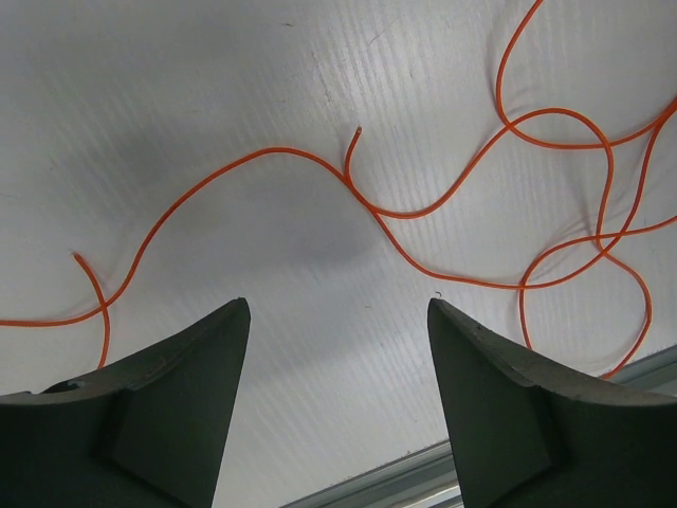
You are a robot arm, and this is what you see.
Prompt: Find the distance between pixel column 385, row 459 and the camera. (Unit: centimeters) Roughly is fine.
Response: 24

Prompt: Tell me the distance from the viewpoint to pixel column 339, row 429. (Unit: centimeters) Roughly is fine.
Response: 22

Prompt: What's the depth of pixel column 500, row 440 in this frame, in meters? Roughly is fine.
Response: 0.08

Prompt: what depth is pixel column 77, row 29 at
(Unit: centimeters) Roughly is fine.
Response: 14

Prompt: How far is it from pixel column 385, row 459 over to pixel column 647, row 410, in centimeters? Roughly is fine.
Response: 22

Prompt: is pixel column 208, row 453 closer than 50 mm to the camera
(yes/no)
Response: no

